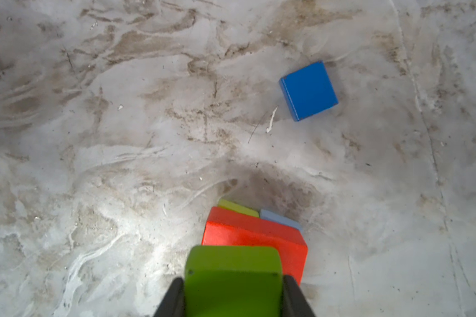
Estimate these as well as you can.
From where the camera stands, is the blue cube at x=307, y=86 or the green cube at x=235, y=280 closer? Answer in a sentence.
Weighing the blue cube at x=307, y=86 against the green cube at x=235, y=280 for camera distance, the nearer is the green cube.
